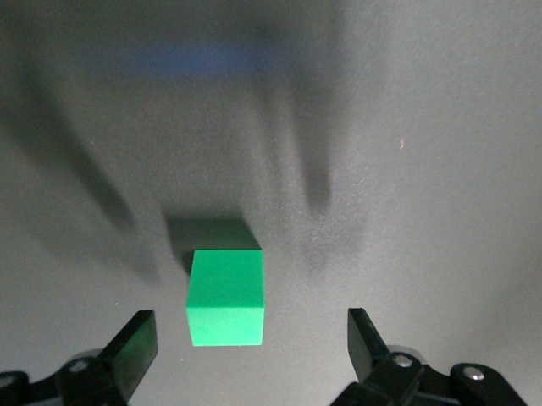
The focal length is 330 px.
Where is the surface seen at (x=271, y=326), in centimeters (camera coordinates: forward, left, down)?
(21.6, 0.1, 7.9)

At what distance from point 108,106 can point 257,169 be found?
0.195 feet

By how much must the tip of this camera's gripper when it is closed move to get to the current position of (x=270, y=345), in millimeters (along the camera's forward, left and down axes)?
(69, -8, 37)

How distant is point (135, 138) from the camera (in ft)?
0.41

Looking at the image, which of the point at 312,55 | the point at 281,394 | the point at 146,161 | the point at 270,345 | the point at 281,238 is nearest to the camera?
the point at 312,55

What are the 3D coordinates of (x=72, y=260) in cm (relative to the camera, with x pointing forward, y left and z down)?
(16.4, 10.1, 2.7)

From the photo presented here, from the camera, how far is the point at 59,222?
0.15 m

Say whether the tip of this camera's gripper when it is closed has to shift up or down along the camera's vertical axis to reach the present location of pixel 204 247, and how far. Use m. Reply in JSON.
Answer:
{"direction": "up", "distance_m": 0.042}

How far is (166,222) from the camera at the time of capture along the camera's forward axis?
0.500ft

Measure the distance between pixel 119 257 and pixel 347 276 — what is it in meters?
0.12

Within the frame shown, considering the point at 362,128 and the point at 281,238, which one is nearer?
the point at 362,128

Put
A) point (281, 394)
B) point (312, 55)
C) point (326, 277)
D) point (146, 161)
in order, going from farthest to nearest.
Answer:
point (281, 394), point (326, 277), point (146, 161), point (312, 55)

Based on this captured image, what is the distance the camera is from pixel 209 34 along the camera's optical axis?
0.336ft

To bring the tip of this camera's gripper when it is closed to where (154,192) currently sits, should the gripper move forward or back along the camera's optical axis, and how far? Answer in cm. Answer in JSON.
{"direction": "back", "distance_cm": 2.4}

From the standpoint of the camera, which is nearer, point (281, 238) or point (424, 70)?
point (424, 70)

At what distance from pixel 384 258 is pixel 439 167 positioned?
6.0cm

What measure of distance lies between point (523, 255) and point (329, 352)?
14.4 centimetres

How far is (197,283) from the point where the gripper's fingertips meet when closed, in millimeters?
38

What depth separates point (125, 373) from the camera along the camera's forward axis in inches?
4.75

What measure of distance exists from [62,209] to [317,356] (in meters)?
0.20

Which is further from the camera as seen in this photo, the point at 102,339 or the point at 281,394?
the point at 281,394

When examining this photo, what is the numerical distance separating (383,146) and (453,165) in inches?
1.38

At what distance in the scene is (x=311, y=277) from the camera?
0.610ft

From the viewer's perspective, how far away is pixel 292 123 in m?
0.12

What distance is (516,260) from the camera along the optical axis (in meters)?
0.19

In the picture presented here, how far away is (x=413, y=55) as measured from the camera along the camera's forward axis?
0.361 ft

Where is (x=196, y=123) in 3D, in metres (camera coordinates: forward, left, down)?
(0.121, 0.029, -0.031)
